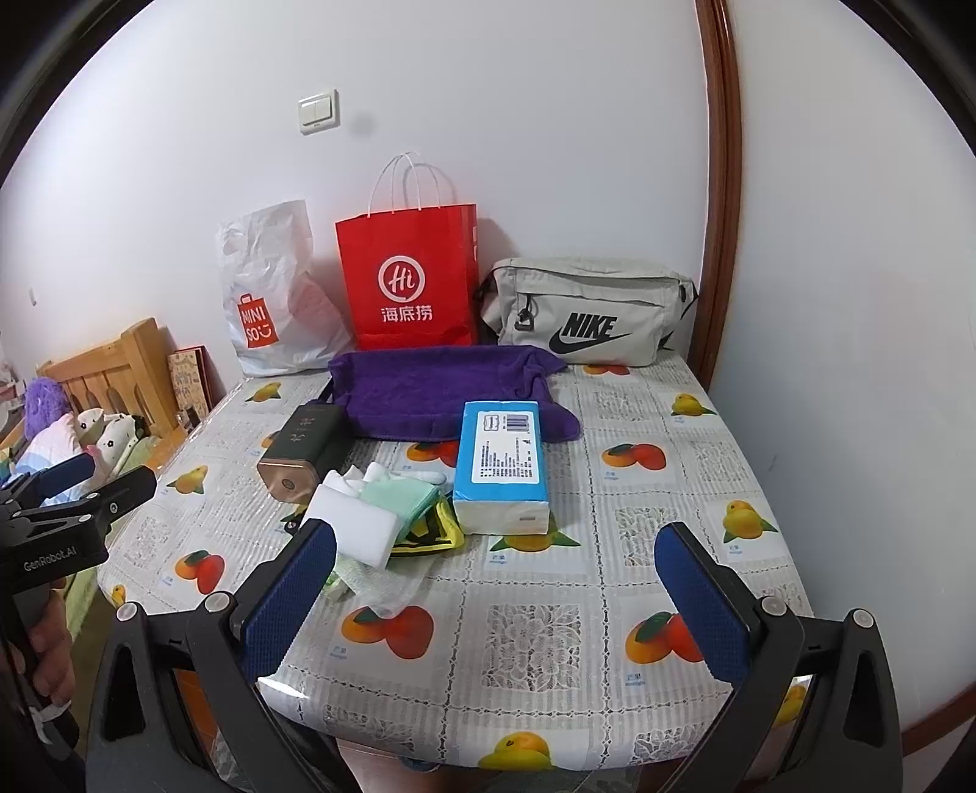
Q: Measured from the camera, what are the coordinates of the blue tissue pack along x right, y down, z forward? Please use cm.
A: (0.4, 5.7, 35.7)
